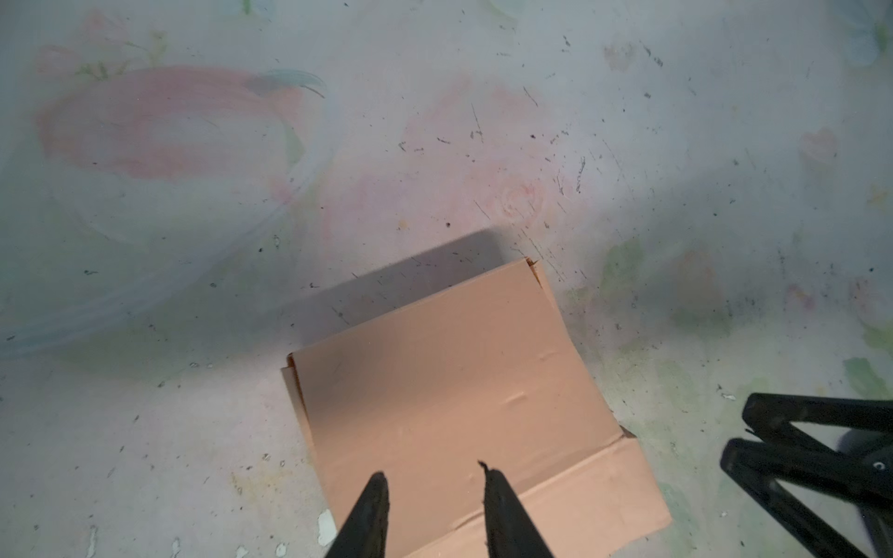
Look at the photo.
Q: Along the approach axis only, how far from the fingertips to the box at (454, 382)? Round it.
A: Approx. 6 centimetres.
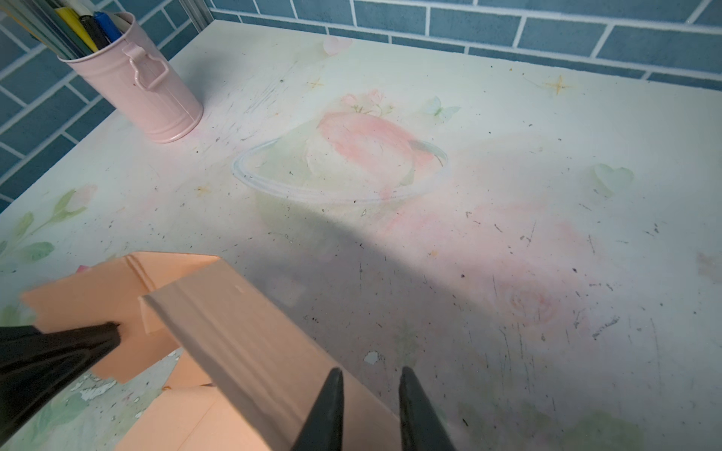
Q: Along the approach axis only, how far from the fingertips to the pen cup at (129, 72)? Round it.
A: Approx. 30 centimetres.
